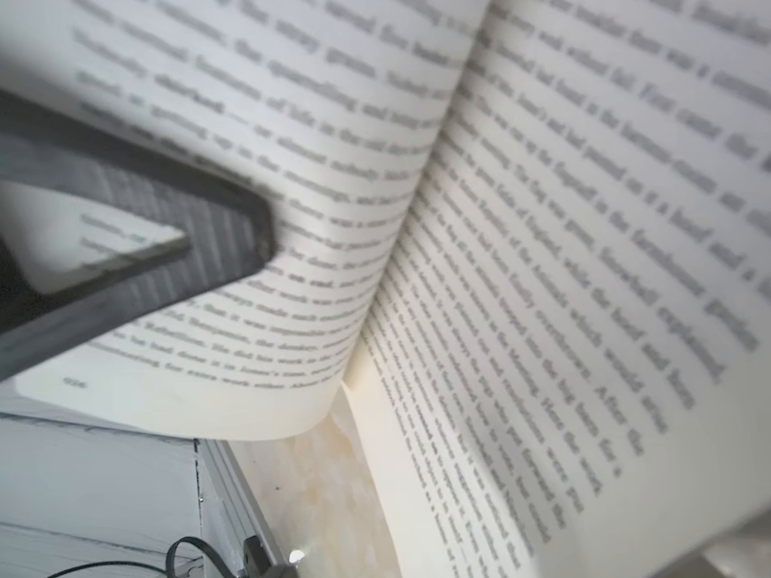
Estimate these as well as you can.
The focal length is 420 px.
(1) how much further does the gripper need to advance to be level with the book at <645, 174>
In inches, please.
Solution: About 0.7 inches
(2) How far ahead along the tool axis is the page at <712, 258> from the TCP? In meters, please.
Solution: About 0.008 meters
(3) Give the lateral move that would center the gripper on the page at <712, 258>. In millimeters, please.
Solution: Right by 48 millimeters
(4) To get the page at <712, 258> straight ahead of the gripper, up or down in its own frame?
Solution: Up
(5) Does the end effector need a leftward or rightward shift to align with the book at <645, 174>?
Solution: Right
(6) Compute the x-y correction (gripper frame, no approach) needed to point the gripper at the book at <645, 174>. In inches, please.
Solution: Right by 1.5 inches, then up by 3.0 inches
